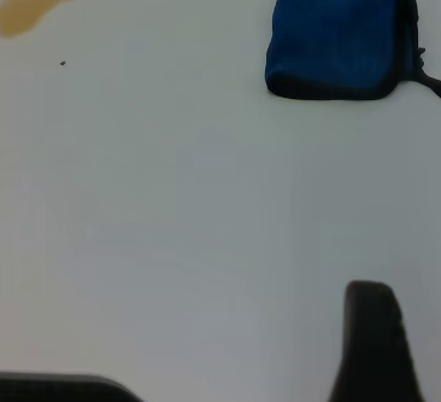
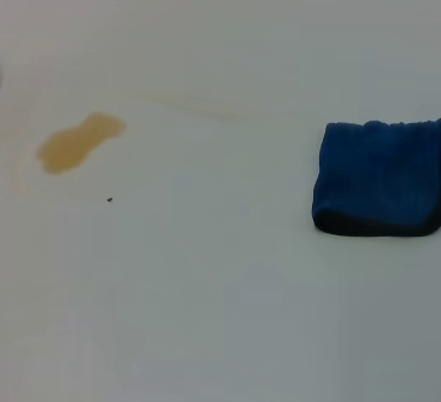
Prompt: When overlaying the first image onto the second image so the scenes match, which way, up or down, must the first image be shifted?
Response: Down.

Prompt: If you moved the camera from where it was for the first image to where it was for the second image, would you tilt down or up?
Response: Up.

